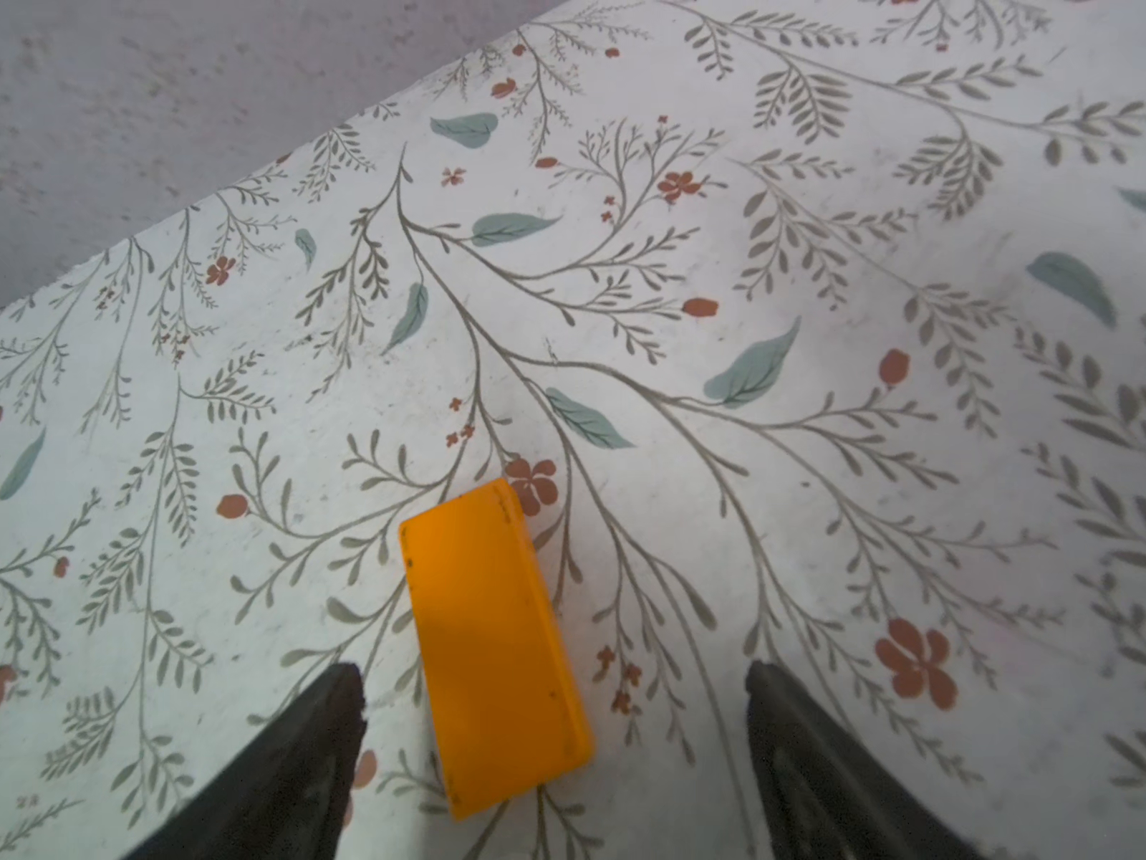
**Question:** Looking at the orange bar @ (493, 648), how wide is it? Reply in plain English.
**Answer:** The breadth of the orange bar @ (493, 648) is about 30 mm.

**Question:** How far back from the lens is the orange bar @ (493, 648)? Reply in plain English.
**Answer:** From the lens, the orange bar @ (493, 648) is about 101 mm away.

